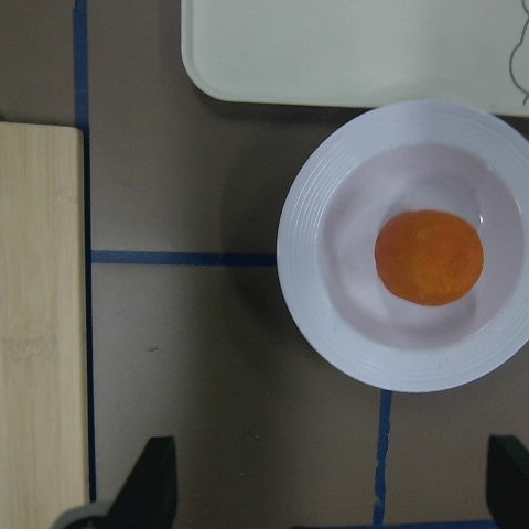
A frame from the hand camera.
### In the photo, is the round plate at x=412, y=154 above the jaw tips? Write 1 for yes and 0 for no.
1.

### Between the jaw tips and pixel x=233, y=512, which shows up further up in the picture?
The jaw tips.

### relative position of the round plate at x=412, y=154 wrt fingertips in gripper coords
7.9 cm right, 11.5 cm up and 23.6 cm forward.

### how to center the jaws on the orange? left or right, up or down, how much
8.0 cm right and 4.9 cm up.

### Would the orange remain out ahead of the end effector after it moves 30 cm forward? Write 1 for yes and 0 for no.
0

